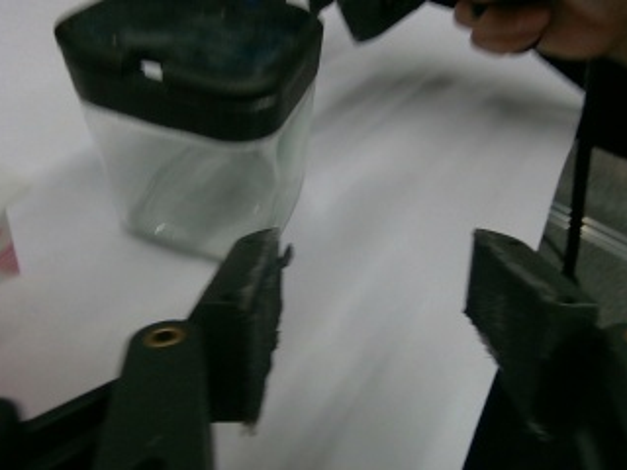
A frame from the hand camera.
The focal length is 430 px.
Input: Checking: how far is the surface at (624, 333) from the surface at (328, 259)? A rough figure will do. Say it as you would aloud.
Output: fifteen centimetres
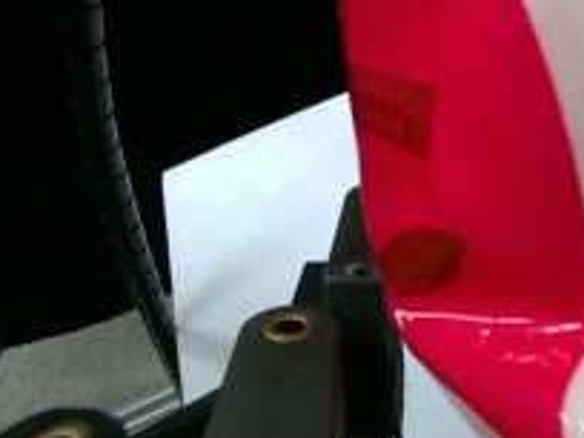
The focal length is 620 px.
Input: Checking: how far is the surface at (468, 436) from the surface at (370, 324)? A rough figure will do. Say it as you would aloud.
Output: eleven centimetres
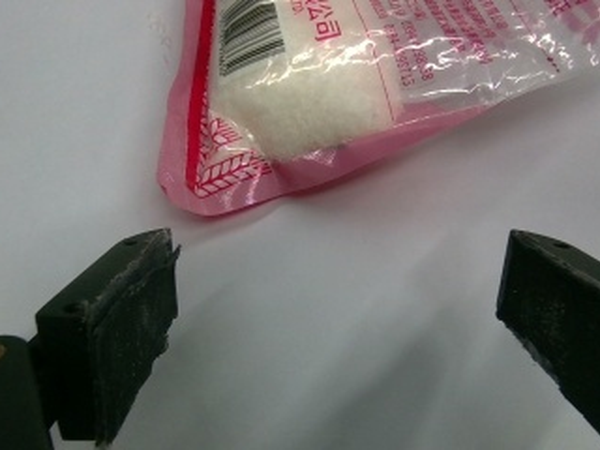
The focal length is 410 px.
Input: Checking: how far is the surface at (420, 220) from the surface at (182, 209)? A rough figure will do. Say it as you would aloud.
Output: eight centimetres
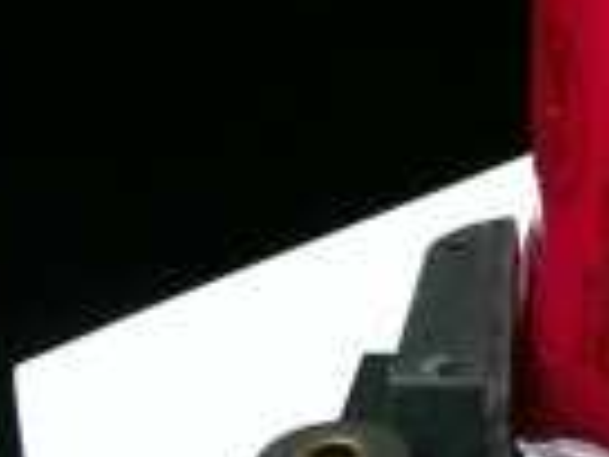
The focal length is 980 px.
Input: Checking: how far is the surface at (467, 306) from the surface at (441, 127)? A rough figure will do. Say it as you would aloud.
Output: eighty-five centimetres
